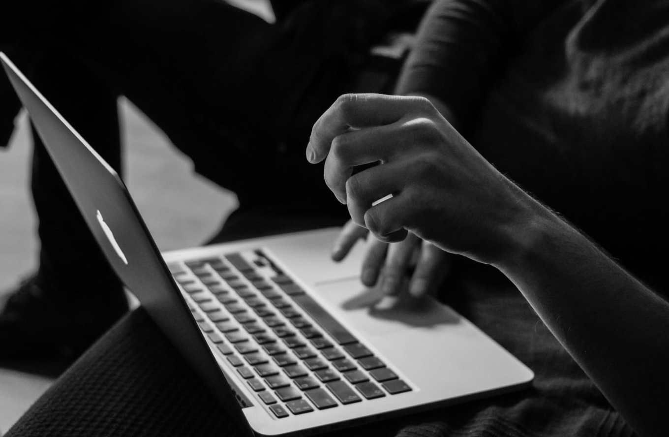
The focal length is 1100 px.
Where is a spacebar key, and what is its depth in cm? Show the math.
Location: (324, 319)
Edges: (297, 295), (354, 342)
Size in the image = √((354 - 297)² + (342 - 295)²) = 74 px
True size ≈ 5.9 cm
Depth = focal length · true size / size in the image = 1100 · 5.9 / 74 = 87.7 cm
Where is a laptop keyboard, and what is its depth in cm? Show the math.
Location: (282, 336)
Edges: (171, 264), (374, 399)
Size in the image = √((374 - 171)² + (399 - 264)²) = 244 px
True size ≈ 18.7 cm
Depth = focal length · true size / size in the image = 1100 · 18.7 / 244 = 84.3 cm
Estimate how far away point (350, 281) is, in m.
0.973
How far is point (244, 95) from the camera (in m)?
1.134
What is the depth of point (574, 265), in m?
0.721
